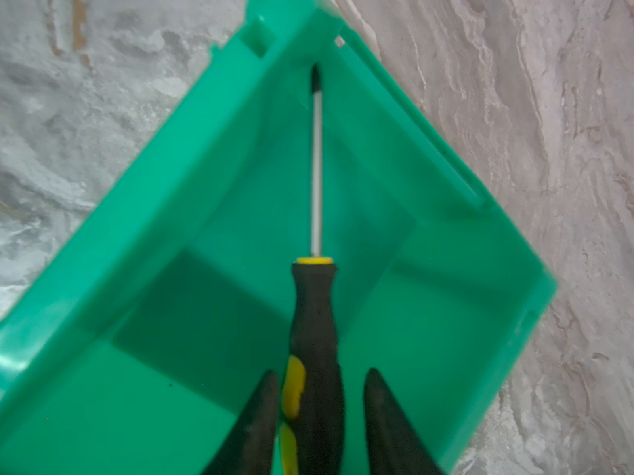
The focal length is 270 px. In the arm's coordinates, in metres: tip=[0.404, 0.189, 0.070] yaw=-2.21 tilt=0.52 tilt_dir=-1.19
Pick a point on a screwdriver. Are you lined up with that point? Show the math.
Screwdriver: at (310, 432)
Going straight down, the gripper lands at: (290, 326)
Error right in the image ≈ -0.007 m (measured in the arm's xy plane; from this camera angle, the point appears right of the landing spot)
Error up in the image ≈ -0.002 m
Image right, in the arm's axes = (cos(yaw), sin(yaw)) = (cos(-2.21), sin(-2.21)) = (-0.597, -0.803)
Image up, in the arm's axes = (-sin(yaw), cos(yaw)) = (0.803, -0.597)
Move = error right × image right + error up × image up = -0.007 × (-0.597, -0.803) + (-0.002) × (0.803, -0.597) = (0.003, 0.007) m
New position = tip + move = (0.404, 0.189) + (0.003, 0.007) = (0.407, 0.196) m
Distance to move = √(0.003² + 0.007²) = 0.008 m
Lined up (within 0.02 m)? 0.008 < 0.02, so yes
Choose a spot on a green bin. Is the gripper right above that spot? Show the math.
Green bin: at (112, 377)
Going straight down, the gripper lands at: (290, 326)
Error right in the image ≈ -0.083 m
Error up in the image ≈ -0.013 m
Image right, in the arm's axes = (cos(yaw), sin(yaw)) = (cos(-2.21), sin(-2.21)) = (-0.597, -0.803)
Image up, in the arm's axes = (-sin(yaw), cos(yaw)) = (0.803, -0.597)
Move = error right × image right + error up × image up = -0.083 × (-0.597, -0.803) + (-0.013) × (0.803, -0.597) = (0.039, 0.074) m
New position = tip + move = (0.404, 0.189) + (0.039, 0.074) = (0.443, 0.263) m
Distance to move = √(0.039² + 0.074²) = 0.084 m
Lined up (within 0.02 m)? 0.084 ≥ 0.02, so no
